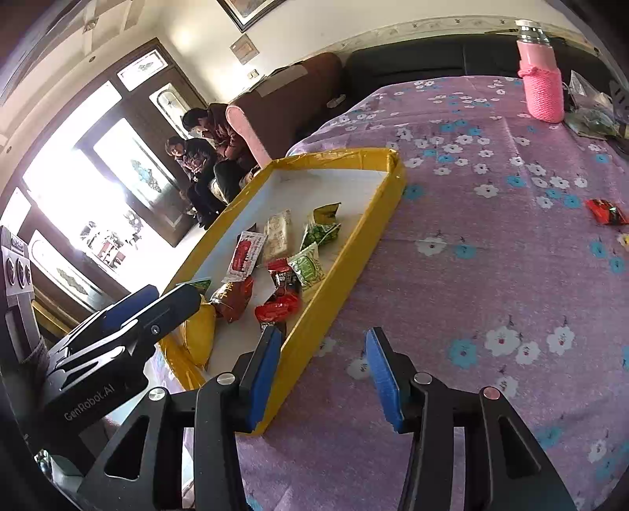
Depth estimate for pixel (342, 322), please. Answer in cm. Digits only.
20
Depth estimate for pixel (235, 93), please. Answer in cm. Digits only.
218
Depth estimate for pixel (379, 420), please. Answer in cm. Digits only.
14
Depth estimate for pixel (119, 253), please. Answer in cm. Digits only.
317
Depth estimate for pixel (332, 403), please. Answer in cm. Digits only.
16
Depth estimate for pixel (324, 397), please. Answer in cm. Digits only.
16
